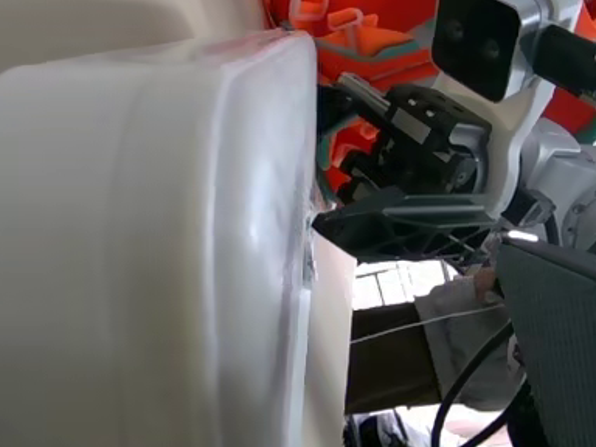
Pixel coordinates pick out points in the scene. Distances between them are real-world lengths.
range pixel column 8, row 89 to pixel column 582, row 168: 0.305 m
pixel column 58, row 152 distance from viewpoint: 0.054 m
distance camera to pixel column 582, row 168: 0.313 m
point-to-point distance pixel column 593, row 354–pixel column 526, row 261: 0.022 m
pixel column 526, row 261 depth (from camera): 0.097 m
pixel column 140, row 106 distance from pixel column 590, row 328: 0.060 m
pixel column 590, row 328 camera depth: 0.079 m
